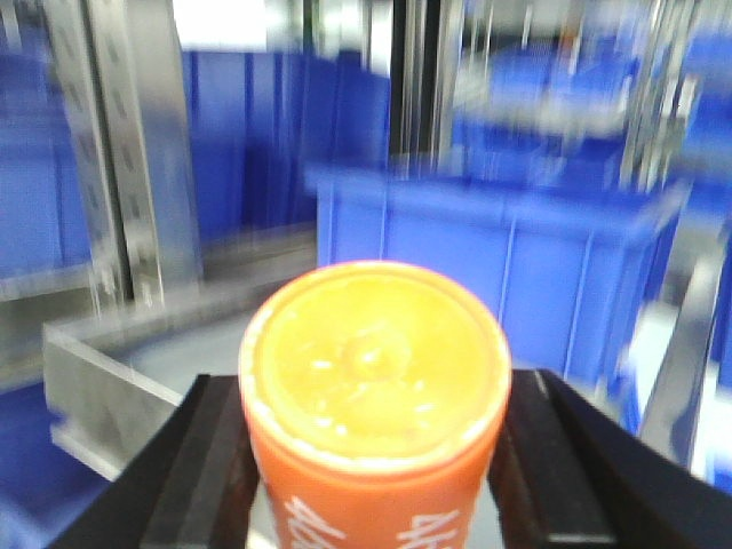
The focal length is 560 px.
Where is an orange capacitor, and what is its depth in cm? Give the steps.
Position in the image: (376, 366)
Opposite edges: (241, 405), (507, 405)
Size in pixels = 507 − 241 = 266 px
Real size ≈ 4.2 cm
Depth = focal length × real size / size in pixels = 560 × 4.2 / 266 = 8.8 cm
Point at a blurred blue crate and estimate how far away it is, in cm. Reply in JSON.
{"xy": [503, 263], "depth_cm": 53.2}
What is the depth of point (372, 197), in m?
0.58
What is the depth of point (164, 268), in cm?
61.2
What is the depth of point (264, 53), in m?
0.89
